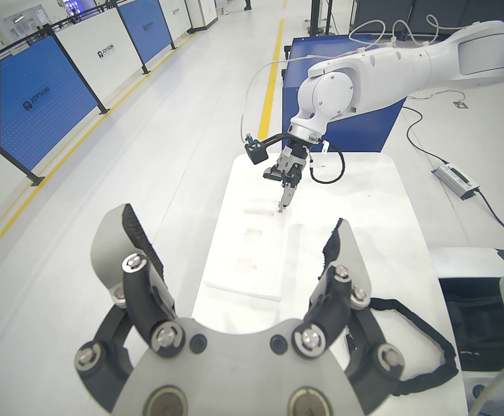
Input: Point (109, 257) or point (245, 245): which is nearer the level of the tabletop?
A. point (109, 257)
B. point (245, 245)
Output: B. point (245, 245)
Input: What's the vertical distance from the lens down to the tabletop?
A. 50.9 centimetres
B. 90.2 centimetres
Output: A. 50.9 centimetres
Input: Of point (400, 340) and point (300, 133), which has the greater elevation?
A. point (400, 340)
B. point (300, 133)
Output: B. point (300, 133)
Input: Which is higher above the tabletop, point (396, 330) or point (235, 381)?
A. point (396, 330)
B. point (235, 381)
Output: B. point (235, 381)
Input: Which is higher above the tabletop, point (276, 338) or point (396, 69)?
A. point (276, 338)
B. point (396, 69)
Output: A. point (276, 338)
